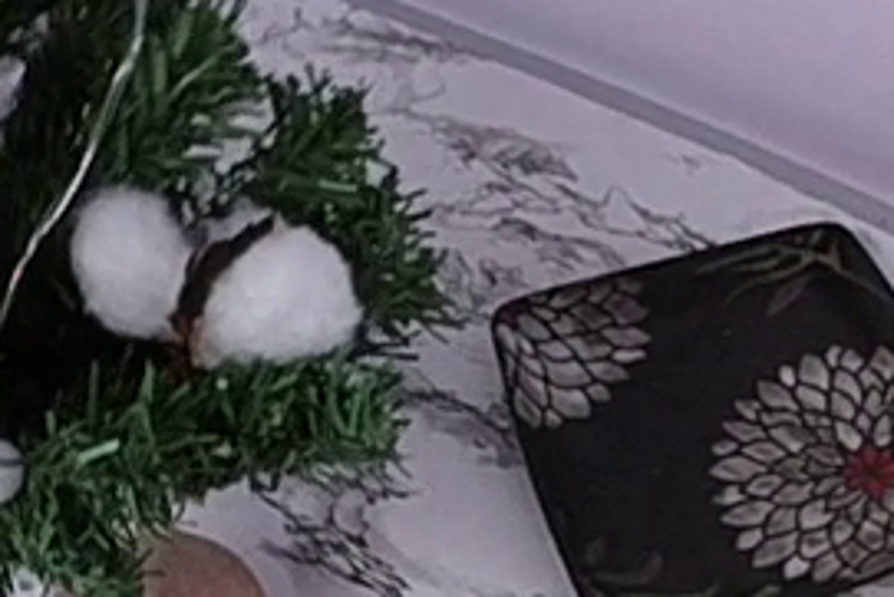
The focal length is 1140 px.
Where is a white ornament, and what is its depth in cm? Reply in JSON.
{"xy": [130, 249], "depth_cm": 26.3}
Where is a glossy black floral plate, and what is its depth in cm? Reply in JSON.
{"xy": [747, 430], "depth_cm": 48.7}
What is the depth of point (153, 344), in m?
0.28
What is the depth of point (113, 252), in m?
0.26
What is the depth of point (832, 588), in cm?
40.8
